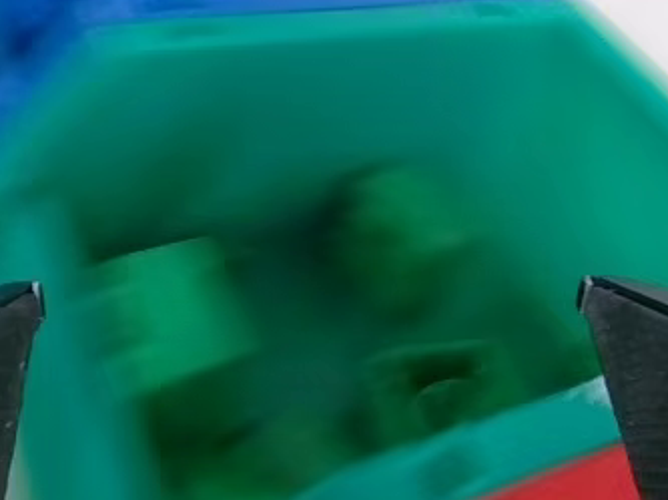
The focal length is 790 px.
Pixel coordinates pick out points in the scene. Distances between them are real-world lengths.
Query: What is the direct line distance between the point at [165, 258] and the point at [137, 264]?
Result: 0.6 centimetres.
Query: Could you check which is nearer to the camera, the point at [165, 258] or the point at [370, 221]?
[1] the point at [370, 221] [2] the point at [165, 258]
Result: 2
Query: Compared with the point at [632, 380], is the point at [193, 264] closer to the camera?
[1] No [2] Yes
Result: 1
